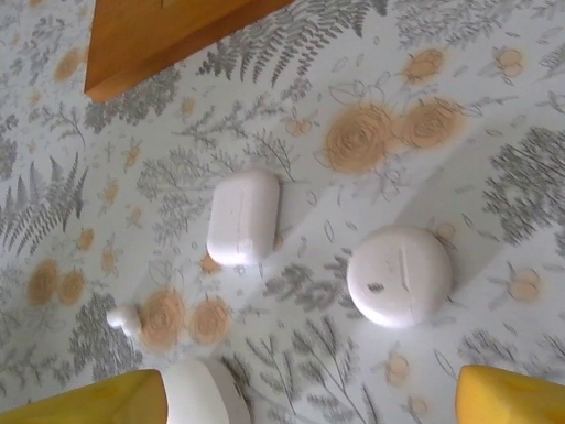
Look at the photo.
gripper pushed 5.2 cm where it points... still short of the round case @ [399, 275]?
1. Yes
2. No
1. Yes
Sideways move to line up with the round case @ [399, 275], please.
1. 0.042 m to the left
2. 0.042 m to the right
2. 0.042 m to the right
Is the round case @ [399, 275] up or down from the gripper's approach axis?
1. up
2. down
2. down
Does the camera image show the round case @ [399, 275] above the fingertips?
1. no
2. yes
2. yes
